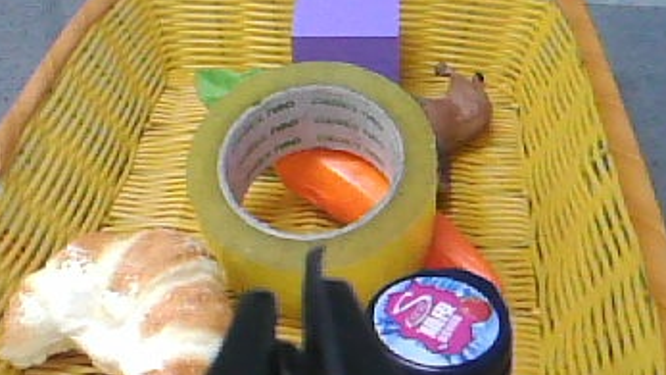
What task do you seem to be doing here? Picking items from a basket
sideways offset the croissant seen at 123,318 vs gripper Left 6.5 cm.
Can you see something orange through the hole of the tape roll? Yes, you can
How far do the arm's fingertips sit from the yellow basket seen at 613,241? Roughly 30.9 cm.
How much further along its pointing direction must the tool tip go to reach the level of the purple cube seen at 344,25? Roughly 40.6 cm.
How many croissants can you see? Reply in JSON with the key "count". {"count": 1}
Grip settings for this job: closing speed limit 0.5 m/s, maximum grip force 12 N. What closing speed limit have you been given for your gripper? 0.5 m/s
